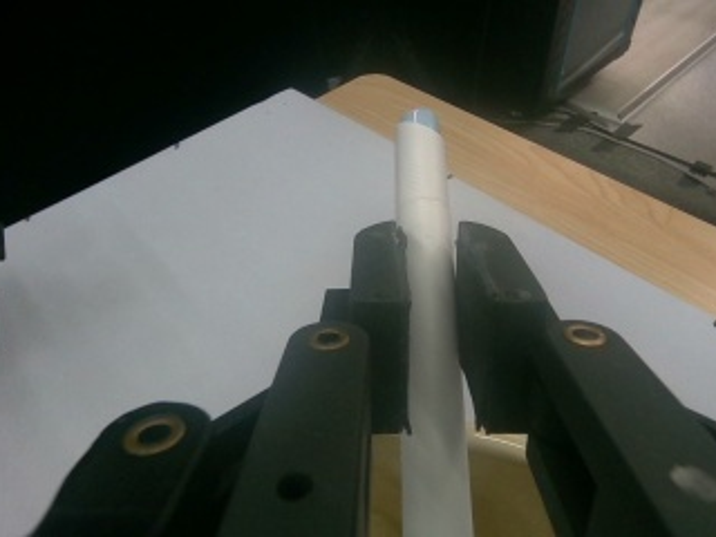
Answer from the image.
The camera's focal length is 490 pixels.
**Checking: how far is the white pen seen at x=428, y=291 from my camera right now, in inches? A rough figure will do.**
Estimated at 4 in.

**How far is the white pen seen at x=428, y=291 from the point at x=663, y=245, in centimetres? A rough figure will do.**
Looks like 31 cm.

